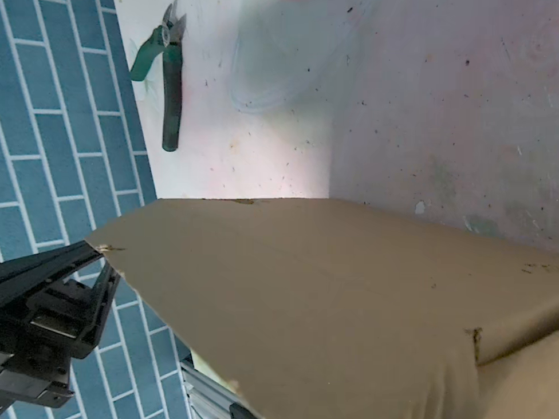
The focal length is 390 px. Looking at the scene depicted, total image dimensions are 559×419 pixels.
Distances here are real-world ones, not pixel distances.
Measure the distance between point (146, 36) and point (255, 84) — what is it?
0.916 feet

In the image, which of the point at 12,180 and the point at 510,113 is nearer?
the point at 510,113

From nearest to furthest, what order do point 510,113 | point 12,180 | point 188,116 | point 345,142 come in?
point 510,113 < point 345,142 < point 188,116 < point 12,180

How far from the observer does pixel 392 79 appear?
31.8 centimetres

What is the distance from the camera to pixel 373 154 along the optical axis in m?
0.345

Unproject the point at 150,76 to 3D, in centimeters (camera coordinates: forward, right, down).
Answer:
(70.4, -18.0, -18.2)

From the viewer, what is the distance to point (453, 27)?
268 millimetres

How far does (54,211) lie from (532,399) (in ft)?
2.584

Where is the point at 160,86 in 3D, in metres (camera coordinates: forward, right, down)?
(0.680, -0.162, -0.164)

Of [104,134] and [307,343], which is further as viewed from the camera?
[104,134]

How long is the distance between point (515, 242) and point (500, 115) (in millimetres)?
83

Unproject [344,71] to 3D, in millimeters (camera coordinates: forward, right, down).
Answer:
(361, 61, -114)

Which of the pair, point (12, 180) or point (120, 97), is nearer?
point (12, 180)

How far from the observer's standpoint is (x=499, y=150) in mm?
247

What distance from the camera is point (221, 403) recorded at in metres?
0.724

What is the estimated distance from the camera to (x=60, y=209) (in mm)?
769

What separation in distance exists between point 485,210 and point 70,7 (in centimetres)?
75.9

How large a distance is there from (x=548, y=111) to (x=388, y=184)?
14.2cm

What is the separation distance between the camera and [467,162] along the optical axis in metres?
0.268

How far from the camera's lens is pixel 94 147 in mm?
798

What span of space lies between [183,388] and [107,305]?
2.030ft

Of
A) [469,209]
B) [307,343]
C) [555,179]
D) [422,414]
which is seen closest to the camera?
[422,414]

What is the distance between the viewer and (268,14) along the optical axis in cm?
43.8
